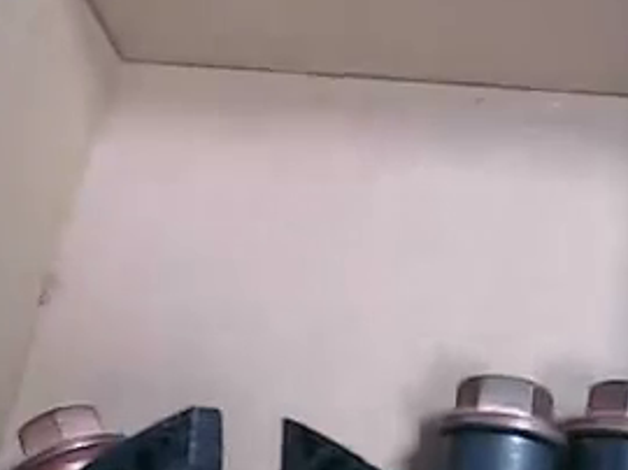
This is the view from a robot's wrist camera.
distance from point (403,333) to point (189,22)?
a) 9 inches b) 5 inches c) 3 inches
Answer: c)
I'd like the distance from the camera to point (454,131).
a) 8 inches b) 5 inches
Answer: a)
Point (596,173) — depth?
a) 8 inches b) 5 inches
Answer: a)
What's the z-distance of point (43,224) from the camera?
a) 5 inches b) 8 inches
Answer: b)
How far is point (252,354) from where the picture was taken?
a) 7 inches b) 23 inches c) 11 inches d) 16 inches
Answer: a)
Tell me the distance from the viewpoint to point (189,22).
a) 24 inches b) 17 inches c) 12 inches d) 8 inches
Answer: d)
